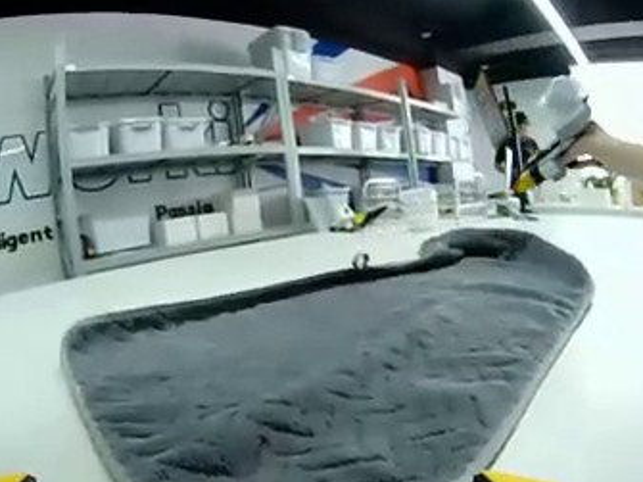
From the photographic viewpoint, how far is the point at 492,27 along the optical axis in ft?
14.624

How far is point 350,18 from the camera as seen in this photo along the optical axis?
3.786 meters

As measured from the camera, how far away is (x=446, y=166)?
5.041m

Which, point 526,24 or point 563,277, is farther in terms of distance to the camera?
point 526,24

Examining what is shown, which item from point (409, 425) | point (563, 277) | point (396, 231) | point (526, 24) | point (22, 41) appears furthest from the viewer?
point (526, 24)

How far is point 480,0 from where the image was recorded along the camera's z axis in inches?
149.91

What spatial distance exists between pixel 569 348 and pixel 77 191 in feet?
9.139

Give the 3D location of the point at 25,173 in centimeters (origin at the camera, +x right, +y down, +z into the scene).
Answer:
(-186.2, -51.3, 209.8)

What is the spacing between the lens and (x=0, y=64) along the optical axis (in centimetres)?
192.5

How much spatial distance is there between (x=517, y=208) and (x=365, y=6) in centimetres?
294.0

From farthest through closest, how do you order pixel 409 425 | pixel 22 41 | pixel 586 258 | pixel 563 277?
pixel 22 41 > pixel 586 258 > pixel 563 277 > pixel 409 425

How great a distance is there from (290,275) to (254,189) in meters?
2.446

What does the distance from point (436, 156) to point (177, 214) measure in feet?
9.160

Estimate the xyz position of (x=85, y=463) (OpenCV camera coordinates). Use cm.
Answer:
(-11.4, 10.8, 15.2)

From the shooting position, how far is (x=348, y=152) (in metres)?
3.277

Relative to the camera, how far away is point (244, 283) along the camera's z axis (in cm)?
60.8

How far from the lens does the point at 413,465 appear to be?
14.6 centimetres

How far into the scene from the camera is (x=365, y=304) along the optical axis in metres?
0.409

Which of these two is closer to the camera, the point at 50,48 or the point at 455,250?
the point at 455,250

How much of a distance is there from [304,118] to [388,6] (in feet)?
5.213

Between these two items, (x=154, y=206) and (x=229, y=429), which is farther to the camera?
(x=154, y=206)

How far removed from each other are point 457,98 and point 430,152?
1.523 meters

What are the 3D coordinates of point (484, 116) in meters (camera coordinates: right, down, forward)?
(1.019, -0.784, 2.289)
